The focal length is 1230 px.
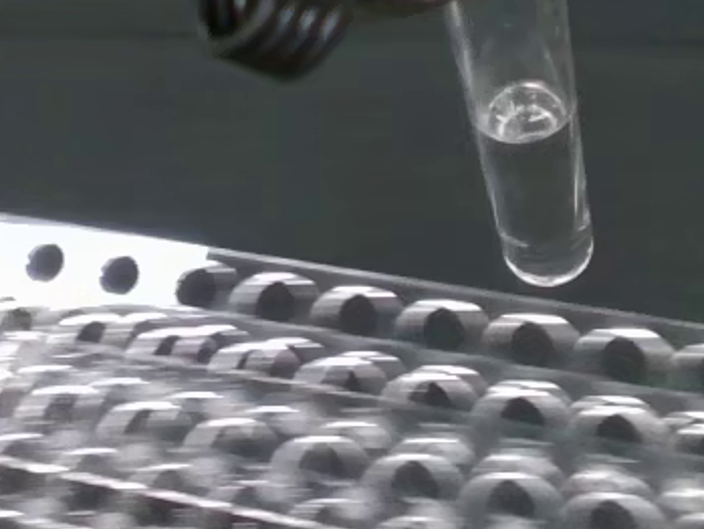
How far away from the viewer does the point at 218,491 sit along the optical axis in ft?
1.275

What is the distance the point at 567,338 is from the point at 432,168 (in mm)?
89

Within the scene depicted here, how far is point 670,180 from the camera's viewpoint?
45.9cm

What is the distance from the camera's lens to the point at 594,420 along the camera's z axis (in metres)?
0.398

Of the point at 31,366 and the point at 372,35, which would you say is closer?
the point at 31,366

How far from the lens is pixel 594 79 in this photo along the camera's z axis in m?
0.492

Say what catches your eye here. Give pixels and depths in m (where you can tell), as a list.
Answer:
- test tube (531,118)
- rack (323,439): 0.398 m

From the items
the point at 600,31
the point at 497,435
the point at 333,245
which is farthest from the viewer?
the point at 600,31

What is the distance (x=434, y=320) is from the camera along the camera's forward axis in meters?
0.426

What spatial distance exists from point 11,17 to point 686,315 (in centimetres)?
31.4

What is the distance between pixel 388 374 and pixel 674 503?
9.5 centimetres

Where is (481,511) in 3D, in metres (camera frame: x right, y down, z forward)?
(0.038, 0.074, 0.382)

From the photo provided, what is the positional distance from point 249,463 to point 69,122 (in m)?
0.180

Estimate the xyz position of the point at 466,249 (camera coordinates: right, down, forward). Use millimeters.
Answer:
(41, -6, 446)

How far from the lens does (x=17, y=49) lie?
52.5cm

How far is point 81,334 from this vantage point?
1.385ft

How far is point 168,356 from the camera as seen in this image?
0.416 metres

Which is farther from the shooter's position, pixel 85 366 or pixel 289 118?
pixel 289 118
